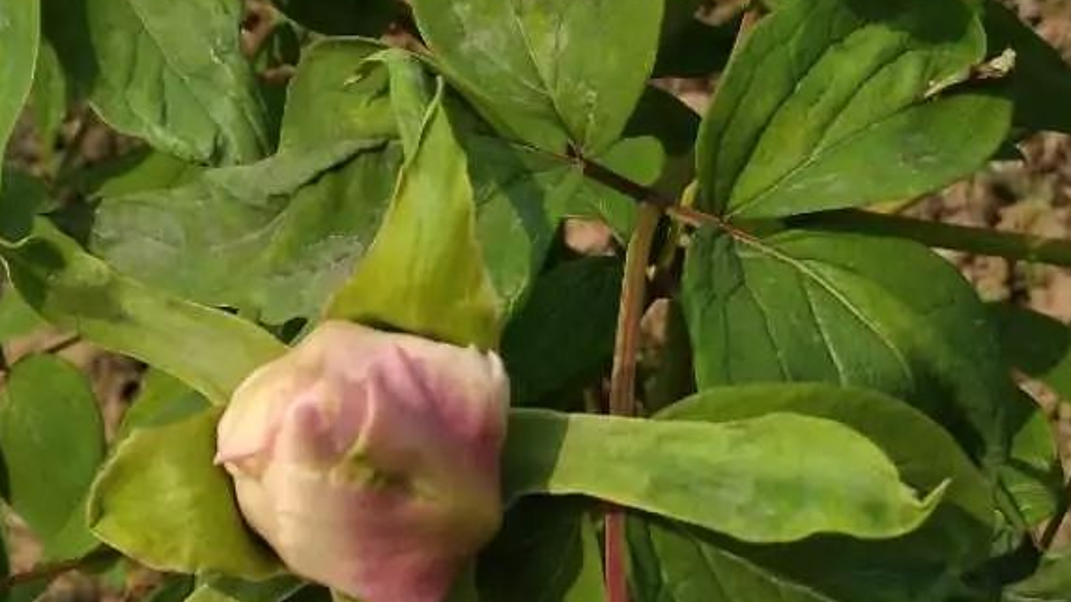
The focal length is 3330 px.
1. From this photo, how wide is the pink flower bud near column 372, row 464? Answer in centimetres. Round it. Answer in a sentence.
In reality, the pink flower bud near column 372, row 464 is 4 cm wide.
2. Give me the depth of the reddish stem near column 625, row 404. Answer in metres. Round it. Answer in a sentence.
From where the picture was taken, the reddish stem near column 625, row 404 is about 0.47 m away.
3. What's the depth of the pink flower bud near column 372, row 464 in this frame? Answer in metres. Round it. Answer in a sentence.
The pink flower bud near column 372, row 464 sits 0.41 m from the camera.
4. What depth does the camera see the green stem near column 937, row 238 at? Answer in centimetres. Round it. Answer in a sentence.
The green stem near column 937, row 238 is at a depth of 54 cm.
